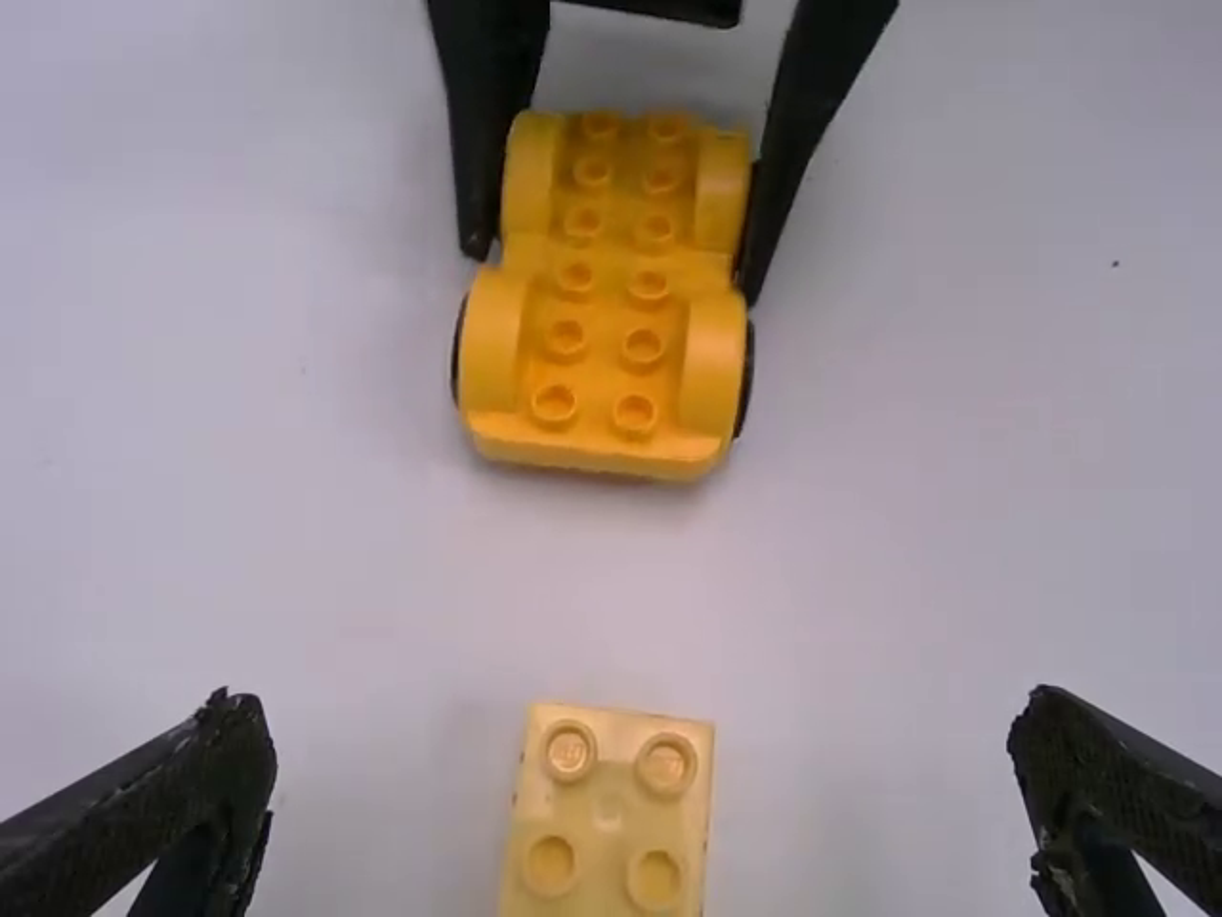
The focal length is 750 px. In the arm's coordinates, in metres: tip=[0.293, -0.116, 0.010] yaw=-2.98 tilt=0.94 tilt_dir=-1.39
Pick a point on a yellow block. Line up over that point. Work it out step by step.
Yellow block: at (608, 839)
Where the gripper would land: (634, 760)
Gap right in the image: about -0.004 m
Gap up in the image: about -0.012 m
Image right, in the arm's axes = (cos(yaw), sin(yaw)) = (cos(-2.98), sin(-2.98)) = (-0.987, -0.161)
Image up, in the arm's axes = (-sin(yaw), cos(yaw)) = (0.161, -0.987)
Move = gap right * image right + gap up * image up = -0.004 * (-0.987, -0.161) + (-0.012) * (0.161, -0.987) = (0.002, 0.012) m
New position = tip + move = (0.293, -0.116) + (0.002, 0.012) = (0.295, -0.104) m
Length of the move = sqrt(0.002^2 + 0.012^2) = 0.012 m
Lined up already (within 0.02 m)? 0.012 < 0.02, so yes
